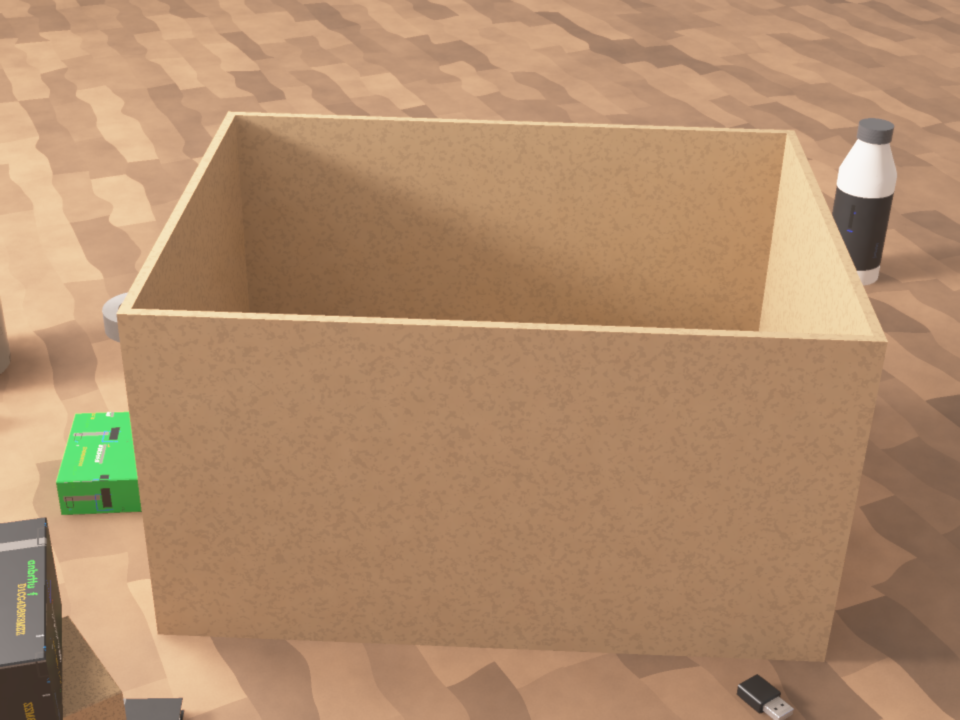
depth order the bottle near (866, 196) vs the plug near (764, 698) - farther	The bottle
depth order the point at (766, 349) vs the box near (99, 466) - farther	The box near (99, 466)
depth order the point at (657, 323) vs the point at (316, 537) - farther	The point at (657, 323)
